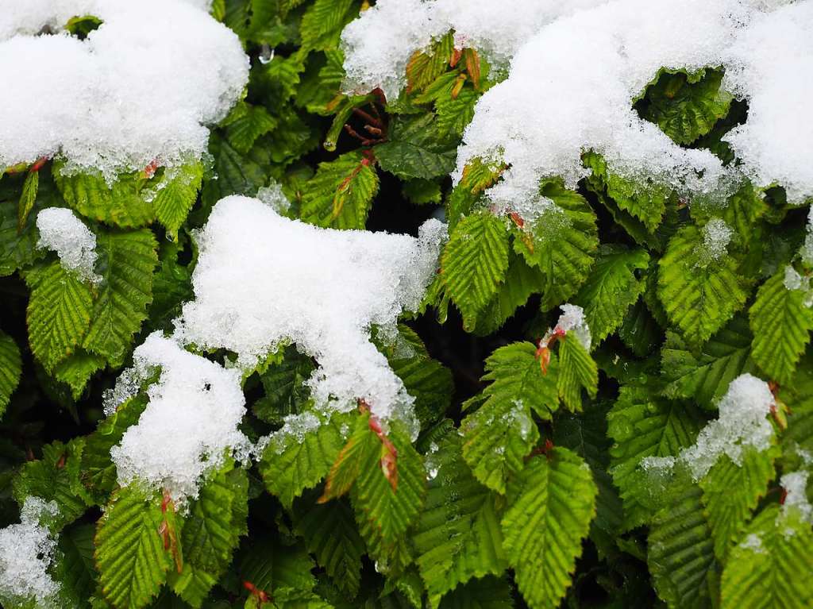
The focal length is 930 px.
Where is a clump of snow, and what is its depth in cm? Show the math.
Pixel: (307, 296)
Edge pixels: (198, 264), (395, 320)
Size in the image = √((395 − 198)² + (320 − 264)²) = 205 px
Physical size ≈ 7.6 cm
Distance = focal length × physical size / size in the image = 930 × 7.6 / 205 = 34.5 cm
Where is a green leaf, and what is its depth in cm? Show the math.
Pixel: (456, 526)
Edge pixels: (446, 603), (452, 431)
Size in the image = √((452 − 446)² + (603 − 431)²) = 172 px
Physical size ≈ 5.8 cm
Distance = focal length × physical size / size in the image = 930 × 5.8 / 172 = 31.4 cm
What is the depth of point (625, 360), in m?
0.334
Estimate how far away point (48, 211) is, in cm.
35.9
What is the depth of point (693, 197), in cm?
32.5
